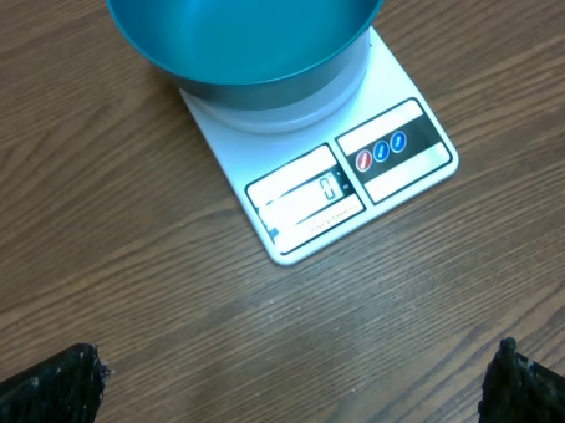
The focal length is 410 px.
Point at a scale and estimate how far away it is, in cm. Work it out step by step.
Pixel: (326, 159)
Edges: (230, 182), (412, 82)
Size in pixels = √((412 - 230)² + (182 - 82)²) = 208 px
Real size ≈ 15.1 cm
Distance from the camera = focal length × real size / size in pixels = 410 × 15.1 / 208 = 29.8 cm
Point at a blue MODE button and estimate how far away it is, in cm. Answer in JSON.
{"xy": [398, 138], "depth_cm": 28.7}
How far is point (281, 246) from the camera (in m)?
0.274
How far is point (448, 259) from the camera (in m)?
0.284
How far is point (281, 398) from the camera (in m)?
0.267
